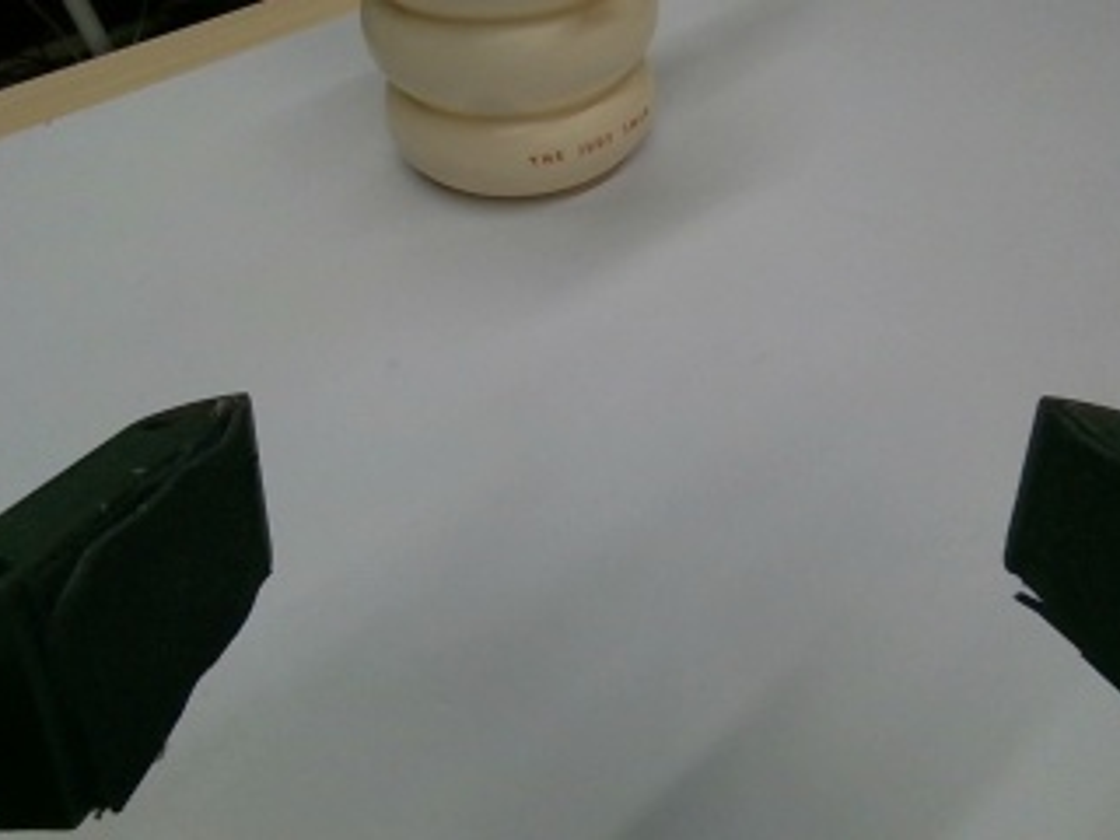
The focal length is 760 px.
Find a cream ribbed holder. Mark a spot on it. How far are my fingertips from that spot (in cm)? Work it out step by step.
Where the fingertips would meet: pixel (652, 433), depth ≈ 11.2 cm
Cream ribbed holder: pixel (519, 75), depth ≈ 23.8 cm
Ahead = object depth - fingertip depth = 23.8 - 11.2 = 12.6 cm
Right of the fingertips ≈ -3.0 cm
Down from the fingertips ≈ -11.0 cm
Distance = √(ahead² + right² + down²) = √(12.6² + (-3.0)² + (-11.0)²) = 17.0 cm
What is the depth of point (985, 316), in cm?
23.4
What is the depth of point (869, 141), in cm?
29.3
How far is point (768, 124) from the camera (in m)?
0.30
